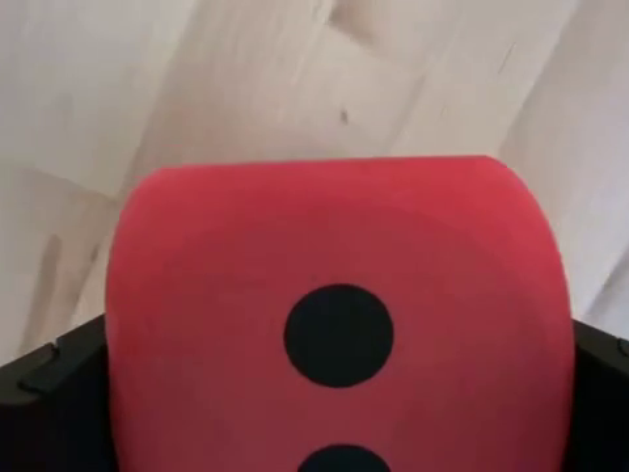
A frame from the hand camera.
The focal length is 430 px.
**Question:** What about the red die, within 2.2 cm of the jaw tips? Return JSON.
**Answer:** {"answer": false}

